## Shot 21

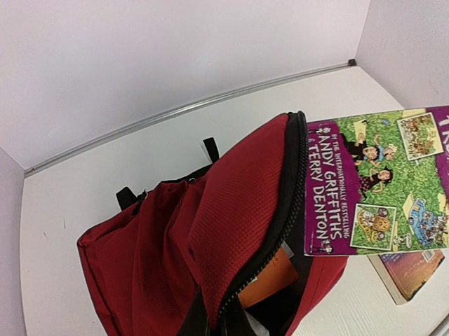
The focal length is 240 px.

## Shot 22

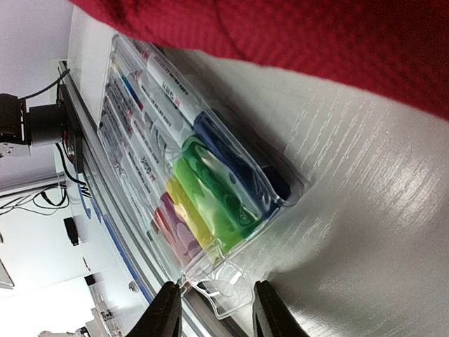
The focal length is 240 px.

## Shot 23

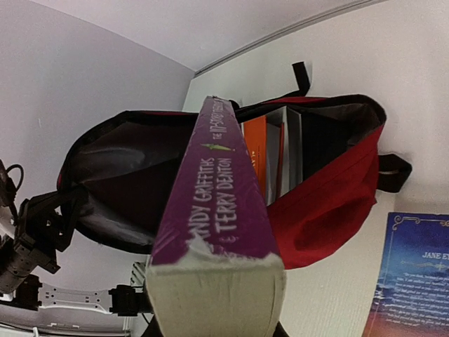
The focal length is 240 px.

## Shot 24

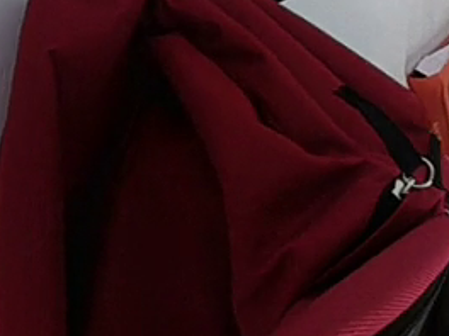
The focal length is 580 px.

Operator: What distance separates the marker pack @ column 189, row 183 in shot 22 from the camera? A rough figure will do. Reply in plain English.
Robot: Estimated at 9 centimeters.
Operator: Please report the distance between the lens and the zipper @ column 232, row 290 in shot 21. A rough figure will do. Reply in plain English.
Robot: 7 centimeters, roughly.
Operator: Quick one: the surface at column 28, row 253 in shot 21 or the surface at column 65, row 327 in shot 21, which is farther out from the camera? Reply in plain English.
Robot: The surface at column 28, row 253 in shot 21, it's more distant.
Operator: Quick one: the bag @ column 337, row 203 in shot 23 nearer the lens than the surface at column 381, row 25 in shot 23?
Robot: Yes
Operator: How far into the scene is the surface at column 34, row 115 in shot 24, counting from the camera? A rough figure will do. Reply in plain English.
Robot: Close to 21 centimeters.
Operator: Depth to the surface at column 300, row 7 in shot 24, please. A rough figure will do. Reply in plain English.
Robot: 42 centimeters or so.
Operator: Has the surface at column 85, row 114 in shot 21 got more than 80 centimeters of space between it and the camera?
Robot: No
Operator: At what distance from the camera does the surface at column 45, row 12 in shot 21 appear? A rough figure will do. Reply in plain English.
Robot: That's 31 centimeters.
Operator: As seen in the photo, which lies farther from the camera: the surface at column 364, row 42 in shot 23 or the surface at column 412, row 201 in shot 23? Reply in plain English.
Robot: The surface at column 364, row 42 in shot 23 is the farther one.
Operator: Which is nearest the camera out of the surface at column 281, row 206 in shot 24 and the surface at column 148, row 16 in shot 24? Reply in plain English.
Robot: The surface at column 281, row 206 in shot 24 is nearer.
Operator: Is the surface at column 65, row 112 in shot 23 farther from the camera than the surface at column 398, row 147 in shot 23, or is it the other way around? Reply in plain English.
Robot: The surface at column 65, row 112 in shot 23 sits farther back.
